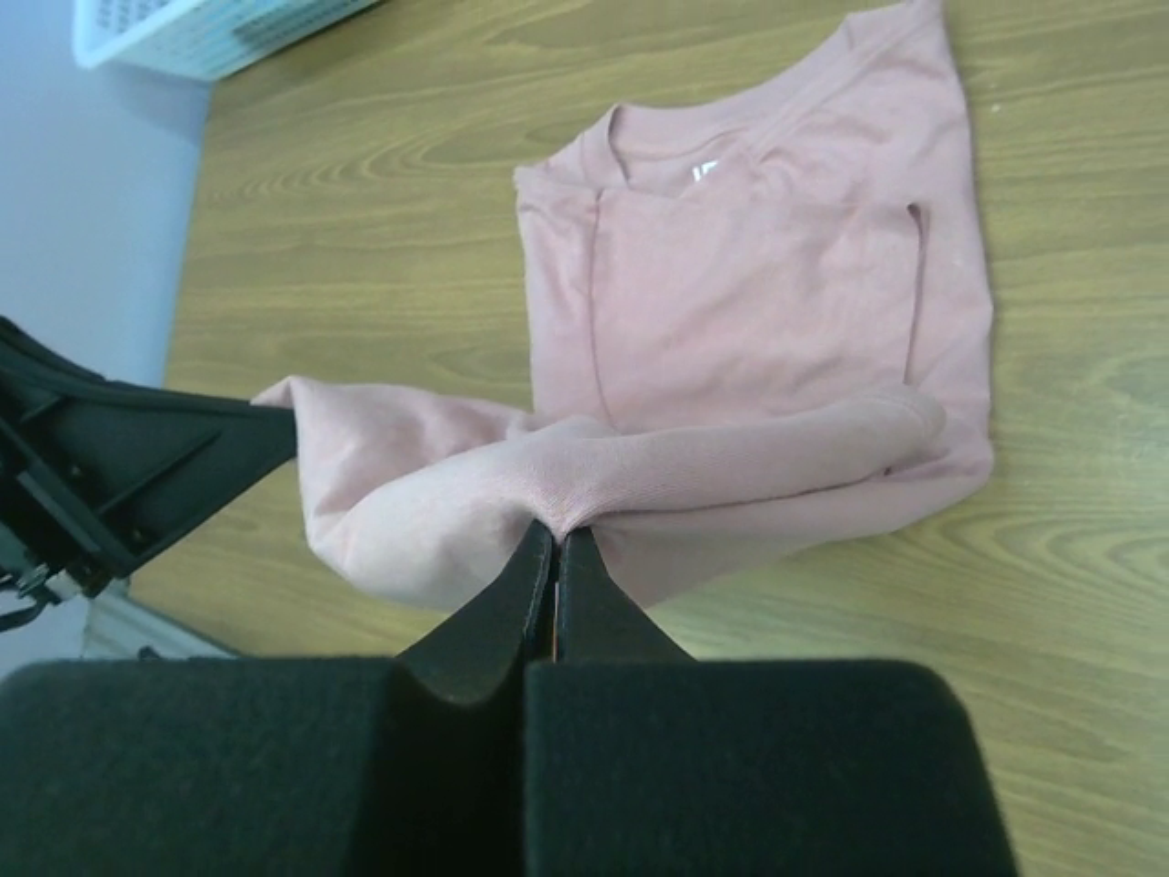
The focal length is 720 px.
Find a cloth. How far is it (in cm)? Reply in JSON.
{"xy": [757, 264], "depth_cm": 35.7}
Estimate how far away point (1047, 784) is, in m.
0.281
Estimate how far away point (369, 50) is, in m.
0.558
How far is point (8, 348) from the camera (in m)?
0.239
